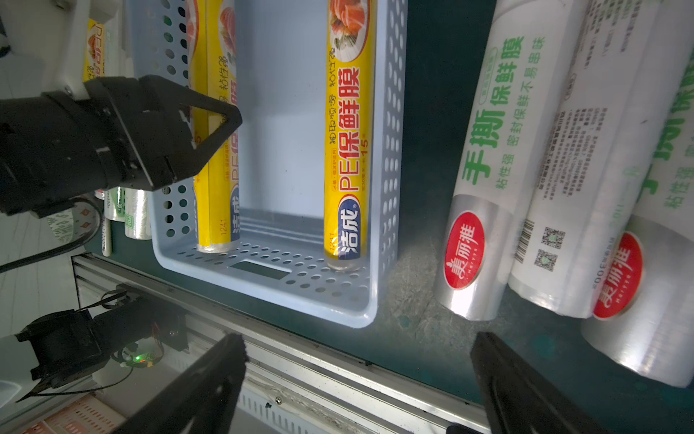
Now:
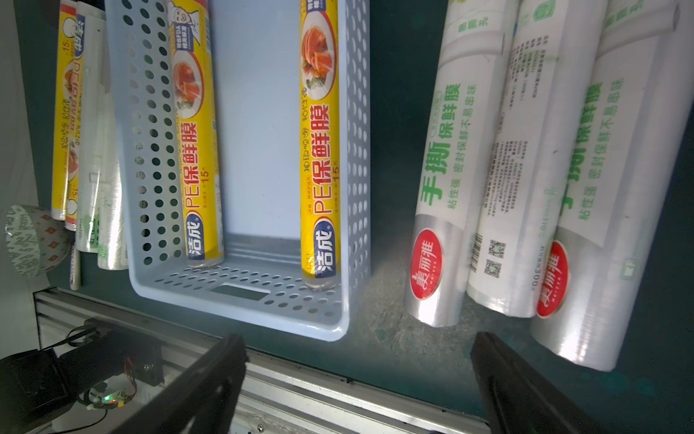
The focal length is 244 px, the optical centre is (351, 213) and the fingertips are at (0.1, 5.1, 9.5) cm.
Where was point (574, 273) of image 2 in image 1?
[650, 271]
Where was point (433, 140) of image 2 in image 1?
[482, 107]
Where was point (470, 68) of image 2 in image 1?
[539, 15]
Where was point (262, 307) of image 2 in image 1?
[283, 287]
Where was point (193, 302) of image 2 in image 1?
[214, 277]
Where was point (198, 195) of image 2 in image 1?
[219, 168]
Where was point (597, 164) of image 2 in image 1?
out of view
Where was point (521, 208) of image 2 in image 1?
[589, 191]
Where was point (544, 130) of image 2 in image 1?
[632, 93]
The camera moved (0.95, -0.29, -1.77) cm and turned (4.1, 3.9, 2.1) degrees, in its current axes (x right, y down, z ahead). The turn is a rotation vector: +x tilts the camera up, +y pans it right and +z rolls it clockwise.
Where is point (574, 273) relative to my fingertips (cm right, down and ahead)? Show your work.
Same point in image 1: (650, 271)
Lens distortion: small
Without the rotation = (650, 271) rotated by (-4.1, -3.9, -2.1) degrees = (618, 274)
Shift in x = 618 - 574 = 44 px
Pixels from centre = 618 - 351 = 267 px
Depth = (focal length * move right - pixels from centre * move ahead) / shift = (244 * 0.95 - 267 * (-1.77)) / 44 = (231.8 - (-472.59)) / 44 = 704.39 / 44 = 16.0 cm
Right of the camera ~ 14.7 cm
Down from the camera ~ 3.7 cm
From the fingertips = (right, down, depth) - fingertips = (14.7, 3.7, 16.0) - (0.1, 5.1, 9.5) = (14.6, -1.4, 6.5) cm
Is that point where the fingertips would close? no
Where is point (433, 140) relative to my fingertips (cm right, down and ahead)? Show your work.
Same point in image 1: (482, 107)
Lens distortion: small
Without the rotation = (482, 107) rotated by (-4.1, -3.9, -2.1) degrees = (455, 126)
Shift in x = 455 - 433 = 22 px
Pixels from centre = 455 - 351 = 104 px
Depth = (focal length * move right - pixels from centre * move ahead) / shift = (244 * 0.95 - 104 * (-1.77)) / 22 = (231.8 - (-184.08)) / 22 = 415.88 / 22 = 18.9 cm
Right of the camera ~ 6.4 cm
Down from the camera ~ -5.3 cm
From the fingertips = (right, down, depth) - fingertips = (6.4, -5.3, 18.9) - (0.1, 5.1, 9.5) = (6.3, -10.4, 9.4) cm
Is that point where the fingertips would close? no
